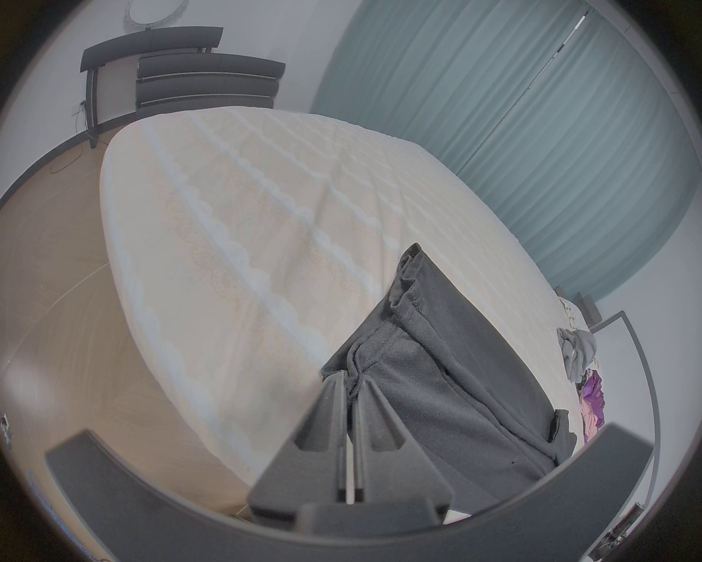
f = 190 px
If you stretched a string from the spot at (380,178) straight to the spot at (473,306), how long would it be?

around 10.5 in

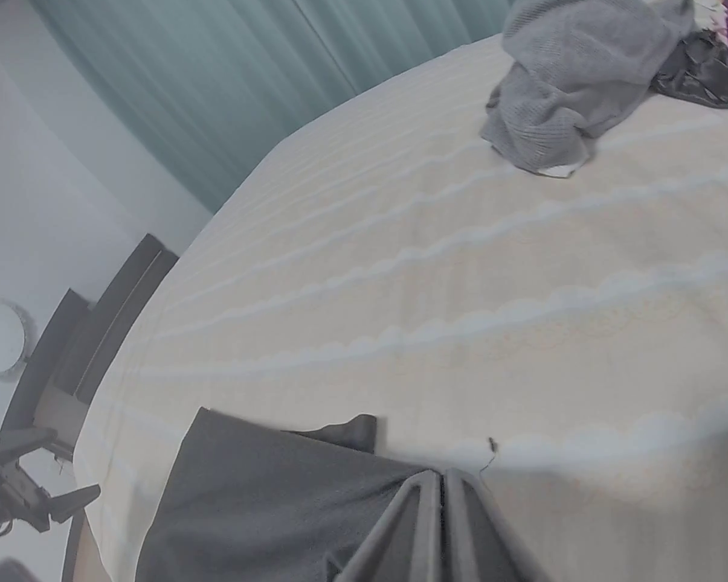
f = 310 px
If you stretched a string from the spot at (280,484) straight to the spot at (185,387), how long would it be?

around 10.5 in

